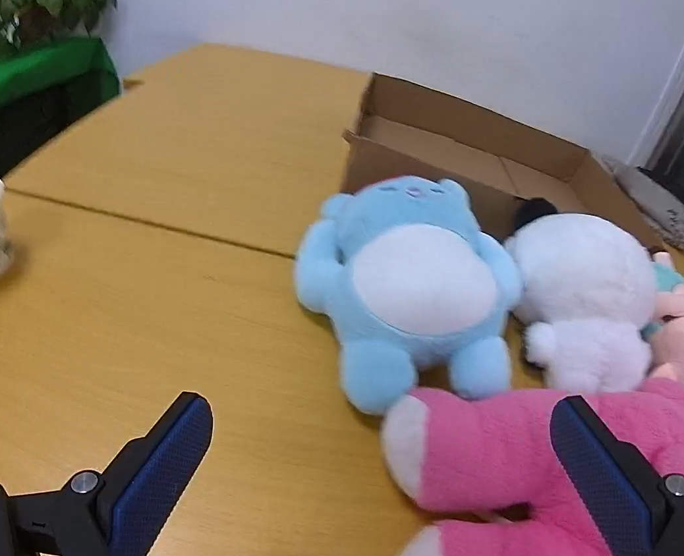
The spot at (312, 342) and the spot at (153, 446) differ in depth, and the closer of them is the spot at (153, 446).
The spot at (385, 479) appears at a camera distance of 244 mm.
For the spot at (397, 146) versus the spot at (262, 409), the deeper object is the spot at (397, 146).
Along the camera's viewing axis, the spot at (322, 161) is 528 mm out.
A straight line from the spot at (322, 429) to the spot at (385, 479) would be 54 mm long.
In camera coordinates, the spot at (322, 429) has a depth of 264 mm.
